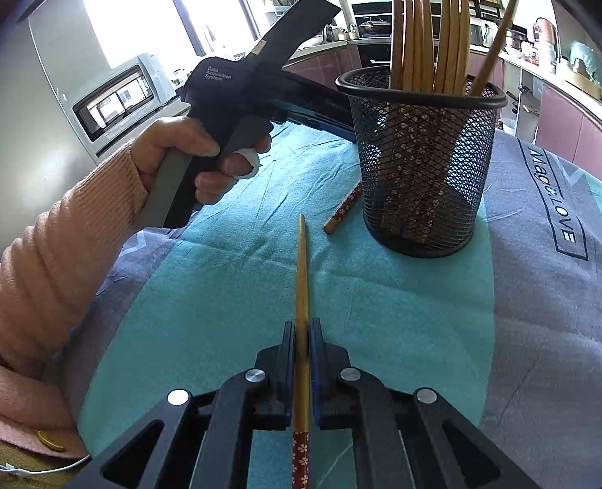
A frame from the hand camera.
<question>distance from camera to the holder located at 419,170? Tell me briefly.</question>
<answer>The camera sees the holder located at 419,170 at a depth of 10.3cm.</answer>
<question>Of pixel 203,308 and pixel 492,338, is the latter farther from the camera? Return a boolean.</question>
<answer>False</answer>
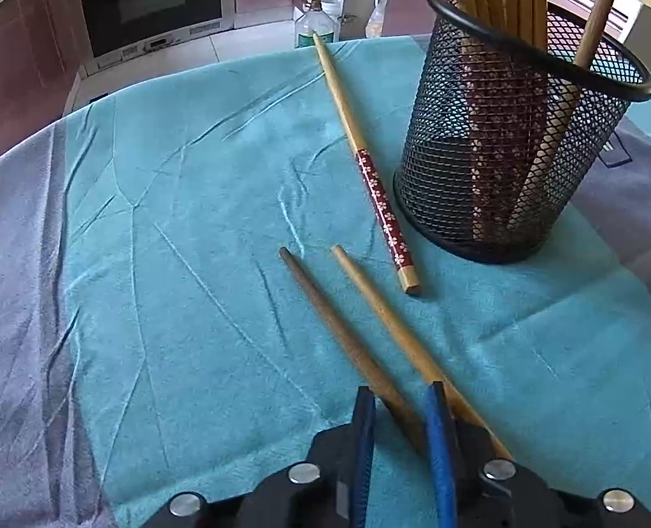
<question>distance from camera to the teal-and-grey tablecloth located at 138,270? Tell me briefly.</question>
<answer>The camera sees the teal-and-grey tablecloth located at 138,270 at a depth of 15.4cm.</answer>
<question>Of the red-patterned chopstick located at 367,168 and the cup located at 520,142, is the latter farther from the camera? Return a boolean.</question>
<answer>False</answer>
